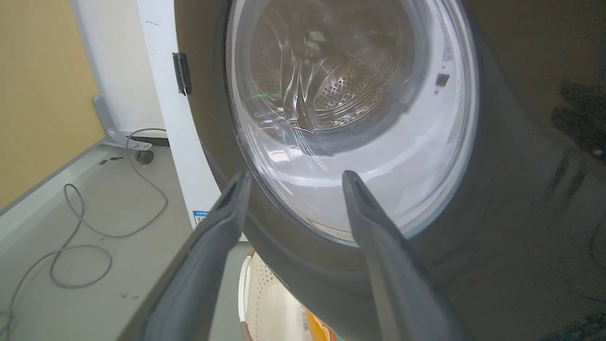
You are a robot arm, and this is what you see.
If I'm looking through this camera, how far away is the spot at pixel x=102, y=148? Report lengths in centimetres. 94.9cm
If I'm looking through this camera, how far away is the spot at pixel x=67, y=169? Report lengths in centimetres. 79.9cm
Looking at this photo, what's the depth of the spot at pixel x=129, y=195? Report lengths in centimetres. 78.9cm
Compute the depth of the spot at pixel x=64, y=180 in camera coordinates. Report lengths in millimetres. 785mm
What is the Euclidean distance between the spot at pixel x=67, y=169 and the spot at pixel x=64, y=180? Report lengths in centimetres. 3.9cm
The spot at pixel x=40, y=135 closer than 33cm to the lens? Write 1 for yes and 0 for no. 0
